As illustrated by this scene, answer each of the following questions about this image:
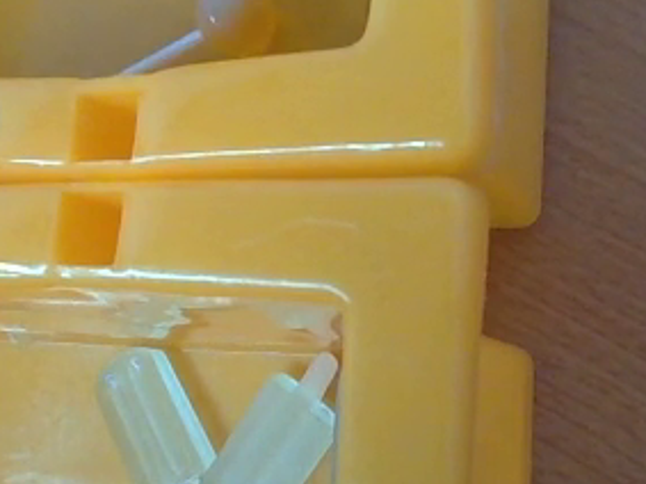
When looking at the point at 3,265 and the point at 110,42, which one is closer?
the point at 3,265

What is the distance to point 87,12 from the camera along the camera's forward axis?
19.4 centimetres

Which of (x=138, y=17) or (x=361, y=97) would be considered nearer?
(x=361, y=97)

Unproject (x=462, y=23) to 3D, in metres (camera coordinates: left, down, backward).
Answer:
(-0.012, -0.018, -0.076)

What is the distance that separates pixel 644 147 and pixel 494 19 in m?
0.071

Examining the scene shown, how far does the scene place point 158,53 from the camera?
183 mm

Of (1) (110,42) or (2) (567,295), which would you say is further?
(1) (110,42)

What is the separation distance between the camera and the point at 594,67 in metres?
0.145

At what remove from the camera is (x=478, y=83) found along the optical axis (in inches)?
2.96

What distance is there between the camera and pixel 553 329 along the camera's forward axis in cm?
14.0

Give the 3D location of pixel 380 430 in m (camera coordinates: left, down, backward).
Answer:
(-0.005, 0.016, -0.076)

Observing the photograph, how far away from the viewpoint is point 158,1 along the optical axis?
187 millimetres

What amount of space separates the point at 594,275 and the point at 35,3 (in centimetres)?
13.4

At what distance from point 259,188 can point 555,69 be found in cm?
8.2

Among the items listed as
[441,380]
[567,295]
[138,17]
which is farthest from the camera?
[138,17]

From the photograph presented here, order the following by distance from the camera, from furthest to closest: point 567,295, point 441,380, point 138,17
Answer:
point 138,17 → point 567,295 → point 441,380

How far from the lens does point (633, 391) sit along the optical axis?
0.435ft

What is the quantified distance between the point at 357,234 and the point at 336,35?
3.72 inches

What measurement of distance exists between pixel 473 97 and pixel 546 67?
0.259 ft

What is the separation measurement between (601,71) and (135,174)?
87 mm

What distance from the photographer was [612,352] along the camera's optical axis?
0.135 m

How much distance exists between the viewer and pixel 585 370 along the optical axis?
0.136 meters

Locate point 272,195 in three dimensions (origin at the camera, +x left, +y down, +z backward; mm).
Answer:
(4, -4, -82)
